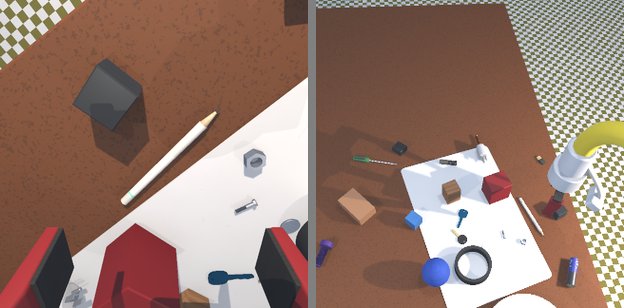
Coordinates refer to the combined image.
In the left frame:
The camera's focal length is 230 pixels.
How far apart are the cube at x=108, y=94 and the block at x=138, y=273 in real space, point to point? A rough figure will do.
approximately 6 in
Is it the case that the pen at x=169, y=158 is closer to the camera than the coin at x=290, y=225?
yes
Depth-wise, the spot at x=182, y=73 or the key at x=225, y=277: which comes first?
the spot at x=182, y=73
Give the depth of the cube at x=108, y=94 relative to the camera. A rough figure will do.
approximately 6 in
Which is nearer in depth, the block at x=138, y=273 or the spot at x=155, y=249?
the block at x=138, y=273
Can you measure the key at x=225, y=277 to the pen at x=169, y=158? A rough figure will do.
approximately 8 in
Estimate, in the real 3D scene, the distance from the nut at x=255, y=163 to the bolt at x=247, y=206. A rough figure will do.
approximately 2 in
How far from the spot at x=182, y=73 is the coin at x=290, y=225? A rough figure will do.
approximately 8 in
